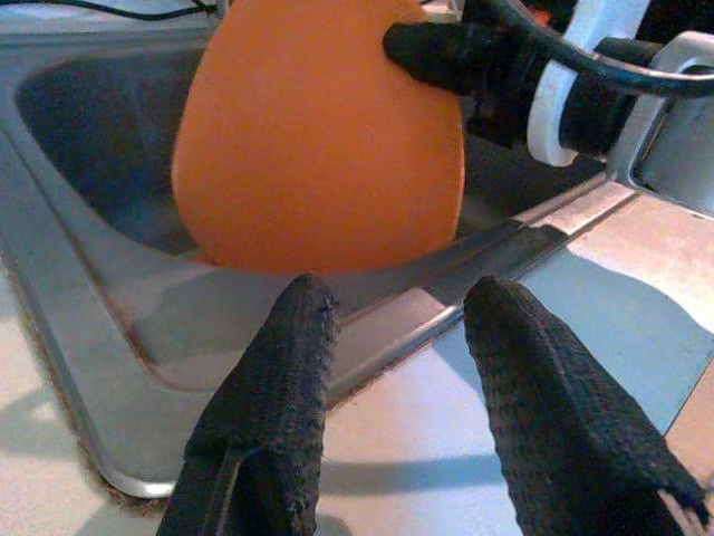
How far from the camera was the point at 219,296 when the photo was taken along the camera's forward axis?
0.522 feet

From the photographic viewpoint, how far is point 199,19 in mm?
479

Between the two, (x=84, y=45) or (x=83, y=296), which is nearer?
(x=83, y=296)

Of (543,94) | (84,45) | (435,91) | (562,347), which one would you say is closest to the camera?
(562,347)

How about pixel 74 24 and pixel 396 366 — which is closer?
pixel 396 366

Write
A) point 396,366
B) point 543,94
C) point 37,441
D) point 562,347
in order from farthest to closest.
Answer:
1. point 543,94
2. point 396,366
3. point 37,441
4. point 562,347

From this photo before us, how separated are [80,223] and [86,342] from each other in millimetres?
74

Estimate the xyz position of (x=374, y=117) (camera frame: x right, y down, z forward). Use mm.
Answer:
(8, -82, 231)

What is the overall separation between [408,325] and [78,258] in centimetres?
12.5

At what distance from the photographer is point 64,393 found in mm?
124

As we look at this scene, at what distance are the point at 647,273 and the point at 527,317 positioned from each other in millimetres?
181

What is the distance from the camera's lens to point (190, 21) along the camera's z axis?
47.3 centimetres

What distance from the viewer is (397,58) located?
218 mm

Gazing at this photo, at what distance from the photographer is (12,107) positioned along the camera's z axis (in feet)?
0.90

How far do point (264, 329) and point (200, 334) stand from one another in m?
0.07

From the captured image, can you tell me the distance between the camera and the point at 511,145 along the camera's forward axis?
203mm

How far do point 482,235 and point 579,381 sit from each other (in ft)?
0.50

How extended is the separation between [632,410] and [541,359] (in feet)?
0.04

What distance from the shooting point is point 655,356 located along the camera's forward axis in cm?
17.4

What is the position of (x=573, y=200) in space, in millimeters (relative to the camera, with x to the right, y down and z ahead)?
(123, -43, 254)

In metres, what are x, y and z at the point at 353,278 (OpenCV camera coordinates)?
(-0.002, 0.001, 0.176)

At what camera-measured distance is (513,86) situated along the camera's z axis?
18.6 cm

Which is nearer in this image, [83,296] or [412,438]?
[412,438]
